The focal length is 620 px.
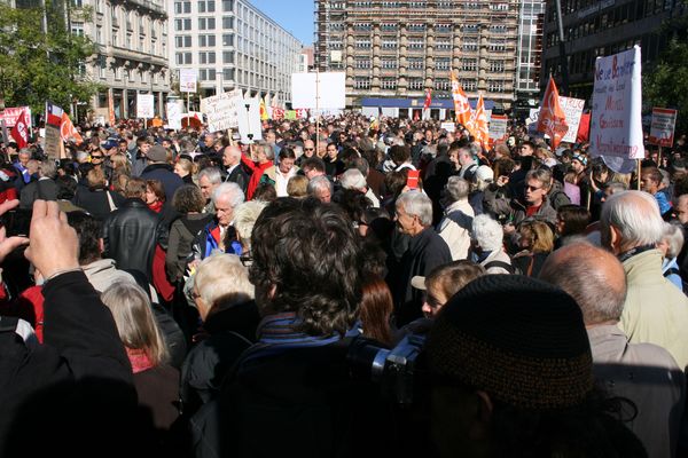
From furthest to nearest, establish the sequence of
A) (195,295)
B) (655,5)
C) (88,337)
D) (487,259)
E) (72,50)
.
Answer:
(655,5) > (72,50) > (487,259) > (195,295) > (88,337)

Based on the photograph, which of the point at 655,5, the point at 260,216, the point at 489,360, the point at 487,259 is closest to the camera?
the point at 489,360

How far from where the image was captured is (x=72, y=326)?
1886 millimetres

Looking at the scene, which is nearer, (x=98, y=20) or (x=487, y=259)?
(x=487, y=259)

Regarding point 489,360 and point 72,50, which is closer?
point 489,360

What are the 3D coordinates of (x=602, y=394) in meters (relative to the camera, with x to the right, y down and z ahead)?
(0.56, 0.36, 1.35)

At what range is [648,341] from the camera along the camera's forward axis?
9.43 feet

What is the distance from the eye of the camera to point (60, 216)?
197 cm

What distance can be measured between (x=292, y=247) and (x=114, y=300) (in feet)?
4.75

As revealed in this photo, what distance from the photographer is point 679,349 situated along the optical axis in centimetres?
292

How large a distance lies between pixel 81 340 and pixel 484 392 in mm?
1258

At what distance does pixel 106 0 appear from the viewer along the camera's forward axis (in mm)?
68125

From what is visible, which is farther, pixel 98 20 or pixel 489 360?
pixel 98 20

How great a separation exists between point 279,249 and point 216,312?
4.39 ft

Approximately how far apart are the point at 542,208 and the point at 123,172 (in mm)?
5289

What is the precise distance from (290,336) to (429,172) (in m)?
9.24

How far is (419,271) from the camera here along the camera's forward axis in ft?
15.9

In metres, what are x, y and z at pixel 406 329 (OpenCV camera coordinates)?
(0.32, 0.51, 3.19)

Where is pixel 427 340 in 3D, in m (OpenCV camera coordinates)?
(0.18, 0.24, 1.34)

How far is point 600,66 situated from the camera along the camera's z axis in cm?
616

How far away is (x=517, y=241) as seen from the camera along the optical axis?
198 inches

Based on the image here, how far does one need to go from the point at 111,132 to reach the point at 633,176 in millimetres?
21872

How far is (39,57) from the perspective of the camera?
28.2 m
